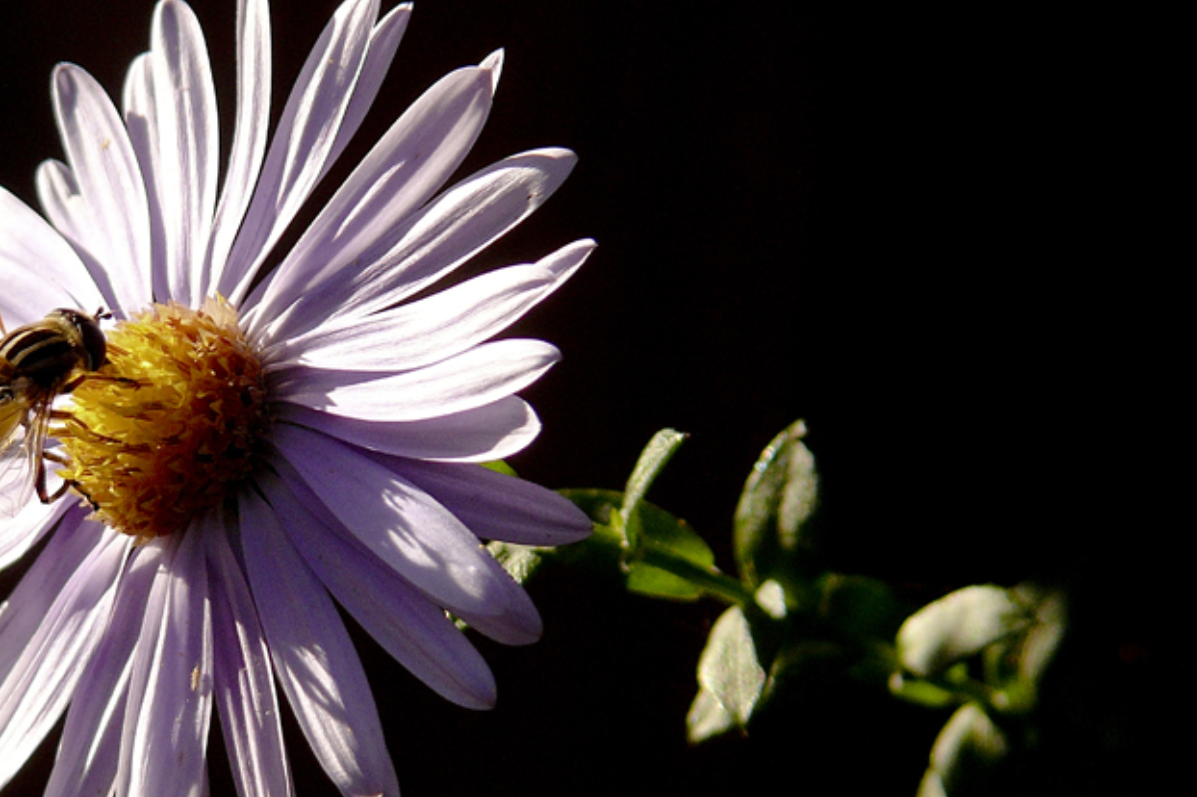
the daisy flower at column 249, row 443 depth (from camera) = 0.080 m.
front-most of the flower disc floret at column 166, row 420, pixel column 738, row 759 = The flower disc floret at column 166, row 420.
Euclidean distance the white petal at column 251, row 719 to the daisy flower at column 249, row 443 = 0.014 m.
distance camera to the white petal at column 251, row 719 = 0.075 m.
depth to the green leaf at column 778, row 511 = 0.072 m.
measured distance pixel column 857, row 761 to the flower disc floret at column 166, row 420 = 0.042 m.
